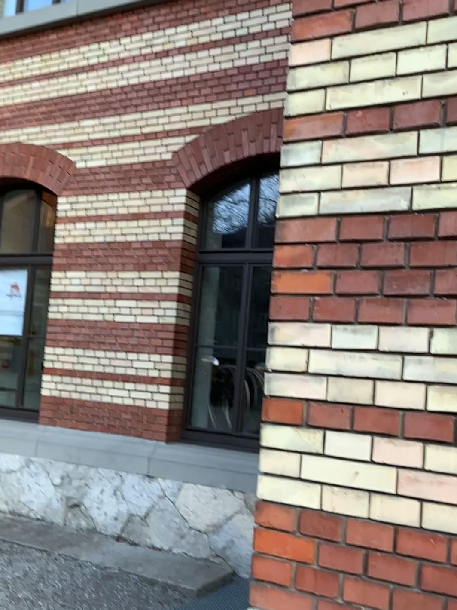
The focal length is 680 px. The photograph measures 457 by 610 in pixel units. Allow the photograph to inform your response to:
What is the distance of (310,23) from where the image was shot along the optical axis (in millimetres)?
1931

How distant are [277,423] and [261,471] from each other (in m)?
0.15

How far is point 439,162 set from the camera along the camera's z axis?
1710mm

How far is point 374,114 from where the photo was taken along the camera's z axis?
181 cm

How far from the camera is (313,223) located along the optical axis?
185 centimetres

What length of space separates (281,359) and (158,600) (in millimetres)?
3356

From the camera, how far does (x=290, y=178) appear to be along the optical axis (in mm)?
1895

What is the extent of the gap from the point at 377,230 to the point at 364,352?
317 mm

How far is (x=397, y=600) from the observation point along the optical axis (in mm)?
1615

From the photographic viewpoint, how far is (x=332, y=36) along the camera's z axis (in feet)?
6.20

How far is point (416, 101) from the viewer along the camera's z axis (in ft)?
5.77

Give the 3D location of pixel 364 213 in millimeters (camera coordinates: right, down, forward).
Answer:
(355, -236, 1787)

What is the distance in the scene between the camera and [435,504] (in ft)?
5.25

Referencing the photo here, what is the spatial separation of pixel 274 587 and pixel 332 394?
1.76 ft

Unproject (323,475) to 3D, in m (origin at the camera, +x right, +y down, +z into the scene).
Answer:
(0.24, 0.44, 1.75)

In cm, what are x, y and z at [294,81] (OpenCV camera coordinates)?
(18, -62, 195)
